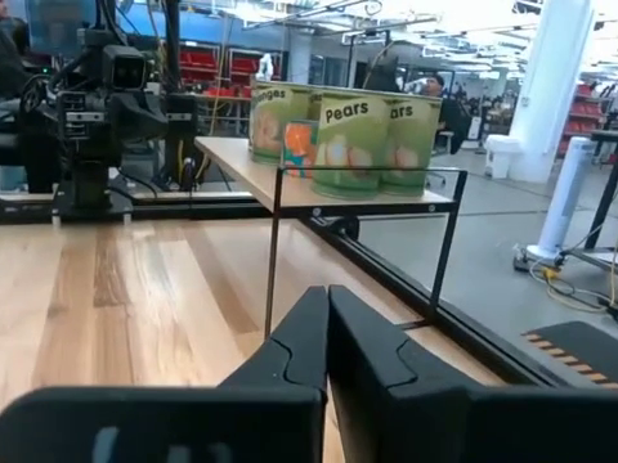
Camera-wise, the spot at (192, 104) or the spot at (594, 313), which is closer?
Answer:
the spot at (192, 104)
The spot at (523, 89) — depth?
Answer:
4.780 m
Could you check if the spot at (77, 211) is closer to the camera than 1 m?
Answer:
yes
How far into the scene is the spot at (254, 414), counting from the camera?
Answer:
0.034 m
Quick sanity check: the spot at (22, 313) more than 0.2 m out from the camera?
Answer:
yes
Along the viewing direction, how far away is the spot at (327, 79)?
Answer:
4.677 m
